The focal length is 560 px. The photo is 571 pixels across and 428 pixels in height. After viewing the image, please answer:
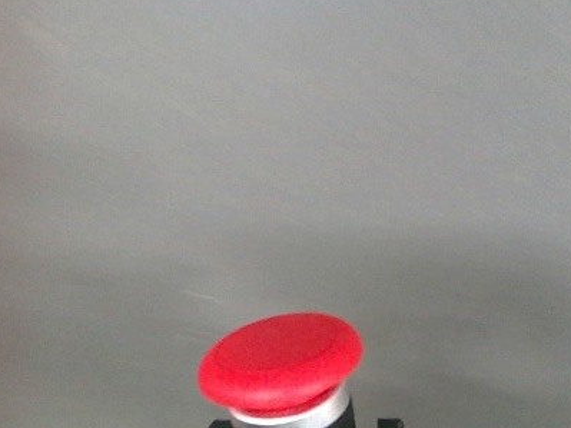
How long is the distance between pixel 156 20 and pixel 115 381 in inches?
6.13

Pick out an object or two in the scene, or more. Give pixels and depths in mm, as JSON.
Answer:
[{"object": "red-capped button", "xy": [281, 358], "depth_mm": 130}]

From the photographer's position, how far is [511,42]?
20.7cm

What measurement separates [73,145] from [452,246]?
0.159 m

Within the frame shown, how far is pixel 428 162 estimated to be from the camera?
0.220m

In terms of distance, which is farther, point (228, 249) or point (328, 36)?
point (228, 249)

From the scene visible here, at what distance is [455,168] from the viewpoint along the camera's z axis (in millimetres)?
219

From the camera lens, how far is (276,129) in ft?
0.735

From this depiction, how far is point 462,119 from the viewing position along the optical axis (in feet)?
0.705

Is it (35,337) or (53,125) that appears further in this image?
(35,337)

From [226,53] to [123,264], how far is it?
9.7cm

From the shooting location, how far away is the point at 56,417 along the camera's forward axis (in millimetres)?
263

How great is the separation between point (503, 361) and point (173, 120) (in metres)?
0.172

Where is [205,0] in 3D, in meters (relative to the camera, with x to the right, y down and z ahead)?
(-0.029, -0.079, 0.217)

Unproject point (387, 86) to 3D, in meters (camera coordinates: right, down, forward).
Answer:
(0.039, -0.049, 0.216)

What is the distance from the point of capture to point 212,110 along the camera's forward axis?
22.5 cm

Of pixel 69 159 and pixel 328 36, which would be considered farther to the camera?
pixel 69 159

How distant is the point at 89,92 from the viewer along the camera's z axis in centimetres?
23.0
